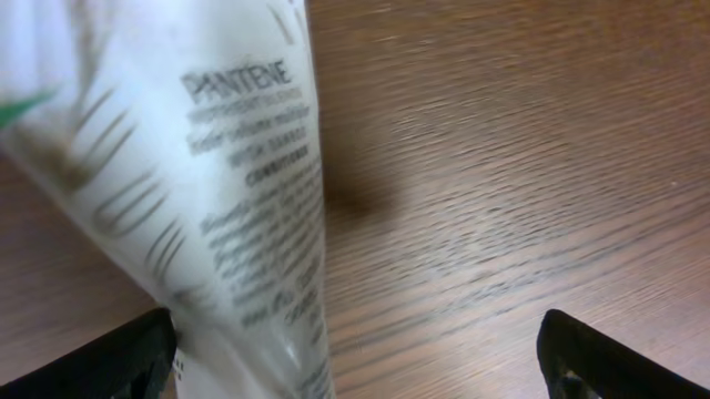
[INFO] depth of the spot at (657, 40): 0.126 meters
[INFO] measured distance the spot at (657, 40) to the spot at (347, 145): 0.119 meters
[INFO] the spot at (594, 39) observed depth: 0.118 meters
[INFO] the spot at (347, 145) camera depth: 0.104 meters
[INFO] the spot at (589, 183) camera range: 0.138 meters
